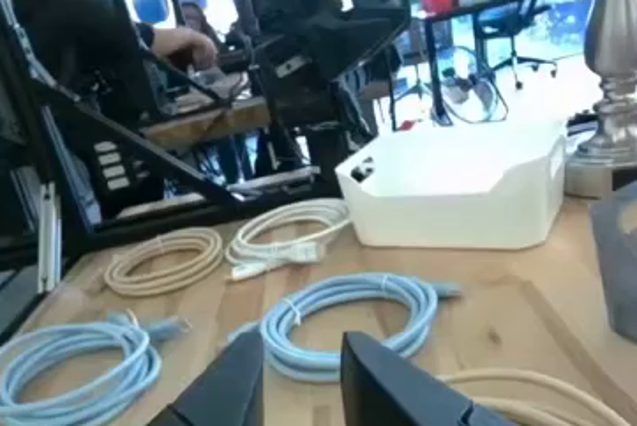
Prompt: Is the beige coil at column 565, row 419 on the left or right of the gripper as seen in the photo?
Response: right

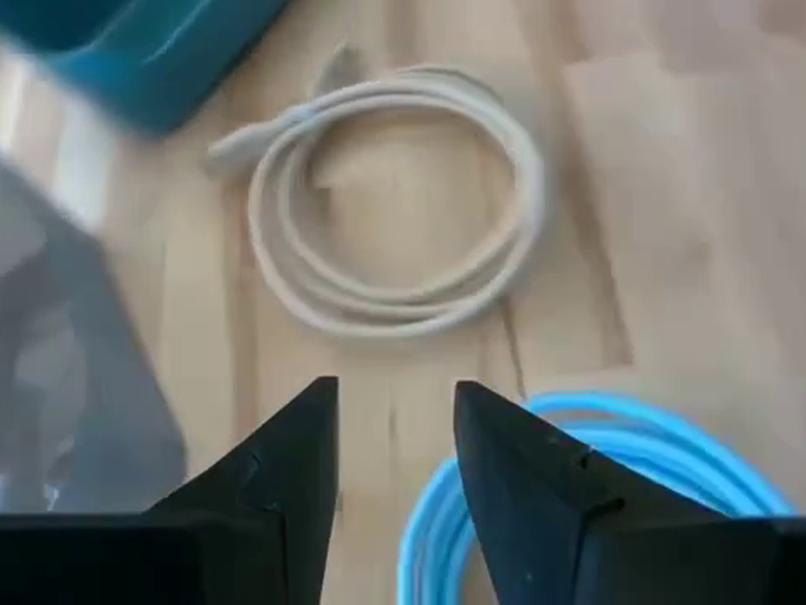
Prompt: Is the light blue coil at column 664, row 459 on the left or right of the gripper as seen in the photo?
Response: right

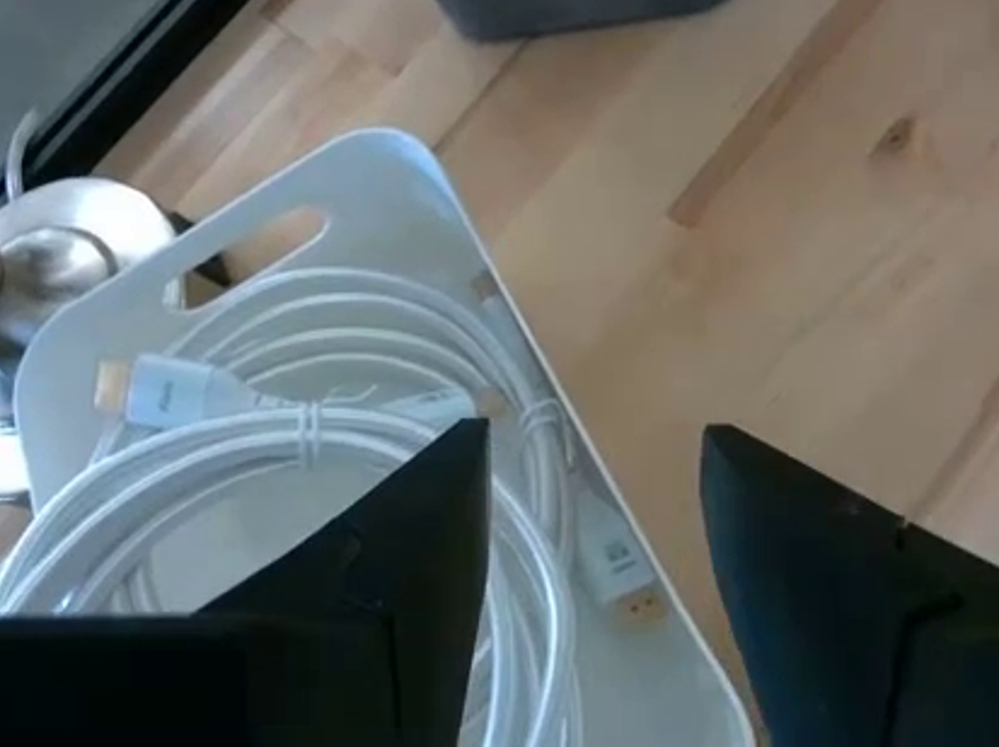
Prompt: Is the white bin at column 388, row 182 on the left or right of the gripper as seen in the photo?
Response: left

